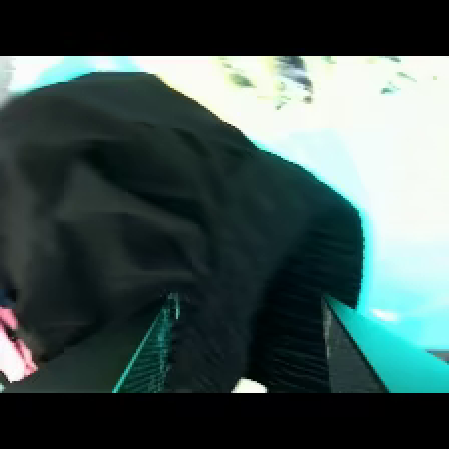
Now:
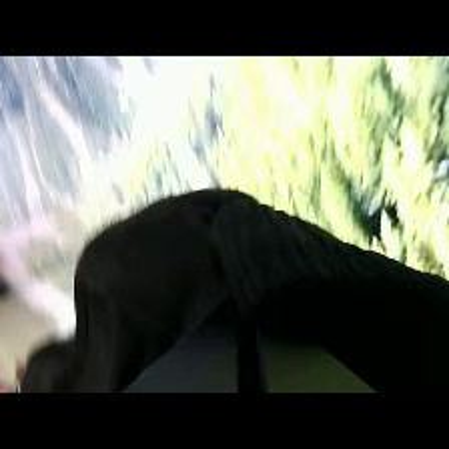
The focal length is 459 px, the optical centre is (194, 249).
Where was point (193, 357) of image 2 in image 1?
on the gripper
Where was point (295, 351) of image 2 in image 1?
on the gripper
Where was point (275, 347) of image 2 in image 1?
on the gripper
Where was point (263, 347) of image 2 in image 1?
on the gripper
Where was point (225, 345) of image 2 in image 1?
on the gripper
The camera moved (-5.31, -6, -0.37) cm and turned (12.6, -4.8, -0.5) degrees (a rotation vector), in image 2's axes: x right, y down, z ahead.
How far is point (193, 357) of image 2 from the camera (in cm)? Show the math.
Match in image 1: it moves with the camera, so can't triangulate
Estimated depth ≈ 11.4 cm
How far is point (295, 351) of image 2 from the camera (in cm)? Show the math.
Match in image 1: it moves with the camera, so can't triangulate
Estimated depth ≈ 11.6 cm
